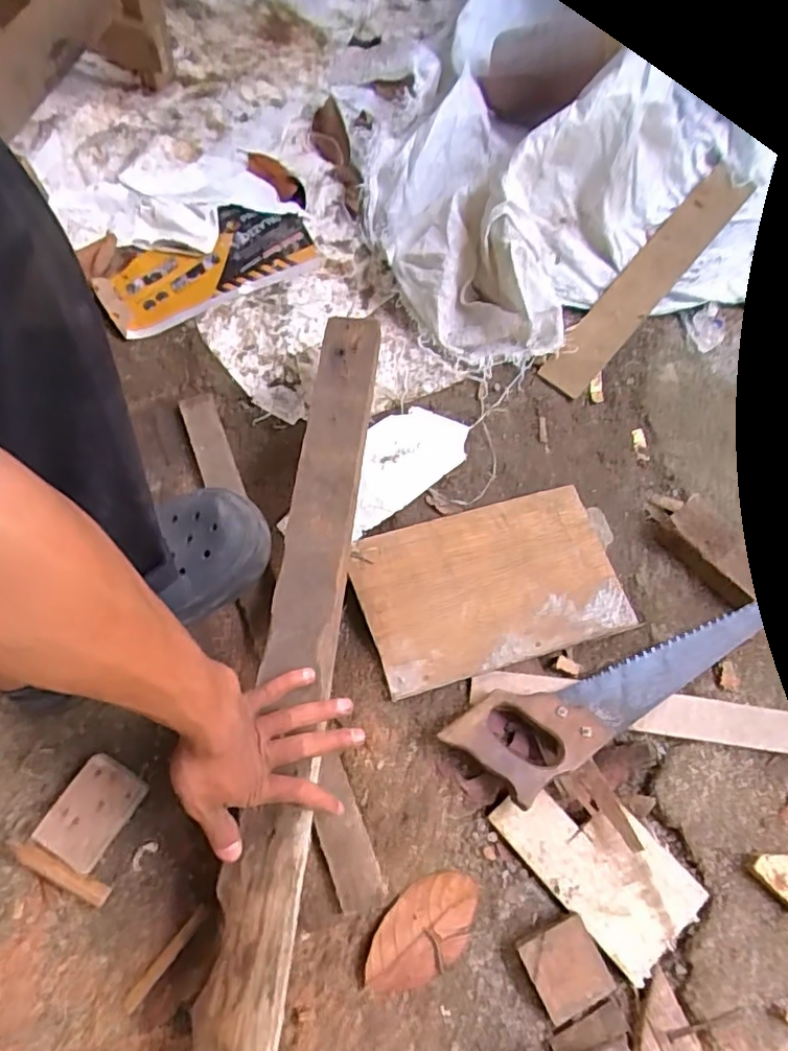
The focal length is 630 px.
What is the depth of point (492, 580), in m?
0.65
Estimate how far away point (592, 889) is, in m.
0.56
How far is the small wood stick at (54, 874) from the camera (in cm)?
52.7
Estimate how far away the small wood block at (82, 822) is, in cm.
54.5
